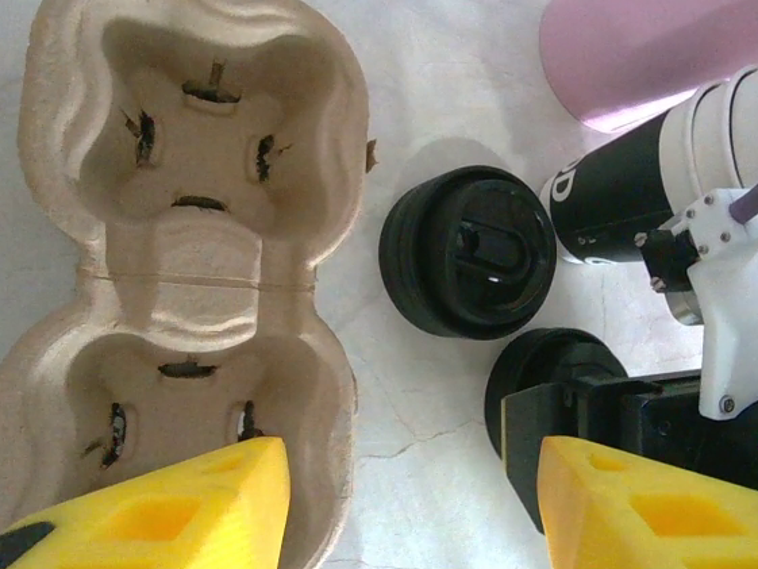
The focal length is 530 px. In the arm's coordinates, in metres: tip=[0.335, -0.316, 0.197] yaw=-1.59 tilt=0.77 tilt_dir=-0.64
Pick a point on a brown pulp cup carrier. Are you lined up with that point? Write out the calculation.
Brown pulp cup carrier: pixel (195, 108)
Spot straight below the gripper: (243, 401)
Offset right in the picture ≈ -0.024 m
Offset up in the picture ≈ 0.118 m
Picture right, in the arm's axes = (cos(yaw), sin(yaw)) = (cos(-1.59), sin(-1.59)) = (-0.019, -1.000)
Picture up, in the arm's axes = (-sin(yaw), cos(yaw)) = (1.000, -0.019)
Move = offset right × picture right + offset up × picture up = -0.024 × (-0.019, -1.000) + 0.118 × (1.000, -0.019) = (0.118, 0.022) m
Target = tip + move = (0.335, -0.316) + (0.118, 0.022) = (0.453, -0.294) m
Length of the move = √(0.118² + 0.022²) = 0.120 m
Lined up (within 0.02 m)? 0.120 ≥ 0.02, so no
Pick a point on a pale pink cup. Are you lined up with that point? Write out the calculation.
Pale pink cup: pixel (669, 15)
Spot straight below the gripper: (243, 401)
Offset right in the picture ≈ 0.193 m
Offset up in the picture ≈ 0.190 m
Picture right, in the arm's axes = (cos(yaw), sin(yaw)) = (cos(-1.59), sin(-1.59)) = (-0.019, -1.000)
Picture up, in the arm's axes = (-sin(yaw), cos(yaw)) = (1.000, -0.019)
Move = offset right × picture right + offset up × picture up = 0.193 × (-0.019, -1.000) + 0.190 × (1.000, -0.019) = (0.186, -0.197) m
Target = tip + move = (0.335, -0.316) + (0.186, -0.197) = (0.521, -0.513) m
Length of the move = √(0.186² + (-0.197)²) = 0.271 m
Lined up (within 0.02 m)? 0.271 ≥ 0.02, so no
